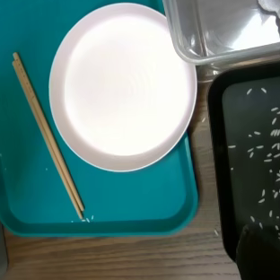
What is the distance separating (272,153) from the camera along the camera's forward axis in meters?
0.30

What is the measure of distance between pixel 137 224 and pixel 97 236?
0.208 ft

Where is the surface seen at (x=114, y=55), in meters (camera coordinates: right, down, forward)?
(-0.031, -0.102, 0.347)

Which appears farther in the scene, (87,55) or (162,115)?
(87,55)

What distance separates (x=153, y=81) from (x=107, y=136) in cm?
8.6

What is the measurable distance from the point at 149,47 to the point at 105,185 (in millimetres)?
176

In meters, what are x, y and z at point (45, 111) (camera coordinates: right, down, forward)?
(-0.131, -0.039, 0.388)

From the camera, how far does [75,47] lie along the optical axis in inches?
14.01

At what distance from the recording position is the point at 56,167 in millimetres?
387

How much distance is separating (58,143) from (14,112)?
89 millimetres

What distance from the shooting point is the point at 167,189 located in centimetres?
34.4

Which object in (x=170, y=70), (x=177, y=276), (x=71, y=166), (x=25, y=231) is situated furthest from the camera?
(x=25, y=231)

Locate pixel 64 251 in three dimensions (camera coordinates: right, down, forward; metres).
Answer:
(-0.108, 0.158, 0.404)

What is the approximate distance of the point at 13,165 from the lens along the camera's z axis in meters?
0.42

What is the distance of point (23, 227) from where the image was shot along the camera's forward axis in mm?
417

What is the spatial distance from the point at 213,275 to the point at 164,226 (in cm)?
7.2

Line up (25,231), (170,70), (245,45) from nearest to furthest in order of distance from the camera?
(245,45), (170,70), (25,231)

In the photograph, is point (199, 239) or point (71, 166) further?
point (71, 166)

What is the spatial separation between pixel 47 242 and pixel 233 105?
1.023 ft

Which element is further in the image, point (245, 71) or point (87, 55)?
point (87, 55)

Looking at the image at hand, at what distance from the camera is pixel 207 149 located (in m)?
0.33

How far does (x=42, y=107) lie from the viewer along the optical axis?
389mm

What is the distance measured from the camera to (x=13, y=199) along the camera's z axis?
424 millimetres
